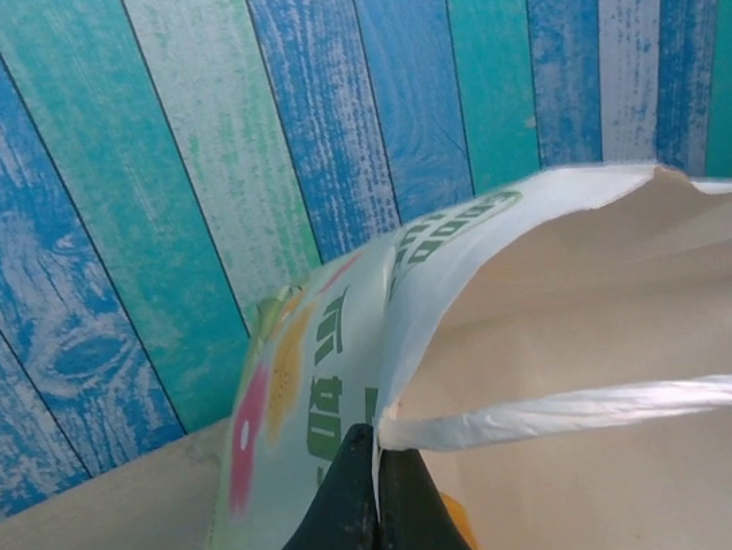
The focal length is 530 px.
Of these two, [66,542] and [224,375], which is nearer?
[66,542]

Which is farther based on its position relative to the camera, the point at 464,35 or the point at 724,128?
the point at 724,128

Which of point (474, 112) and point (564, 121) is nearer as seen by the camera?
point (474, 112)

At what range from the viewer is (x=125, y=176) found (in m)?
0.45

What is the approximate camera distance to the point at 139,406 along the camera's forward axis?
1.697 ft

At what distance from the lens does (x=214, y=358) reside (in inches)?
20.95

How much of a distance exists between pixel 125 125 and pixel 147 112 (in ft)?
0.07

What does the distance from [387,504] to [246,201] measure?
45.3 centimetres

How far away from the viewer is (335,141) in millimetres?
508

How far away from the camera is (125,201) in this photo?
1.481 ft

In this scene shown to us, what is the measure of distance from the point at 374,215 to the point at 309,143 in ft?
0.34

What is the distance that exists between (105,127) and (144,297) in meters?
0.15

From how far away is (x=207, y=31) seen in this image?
432 mm

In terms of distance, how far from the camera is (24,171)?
1.359ft

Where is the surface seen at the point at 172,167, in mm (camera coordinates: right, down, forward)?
(-169, -94, 458)

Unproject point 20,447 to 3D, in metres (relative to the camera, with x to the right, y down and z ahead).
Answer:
(-0.317, 0.158, 0.484)

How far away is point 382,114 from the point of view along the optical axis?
51.7 cm
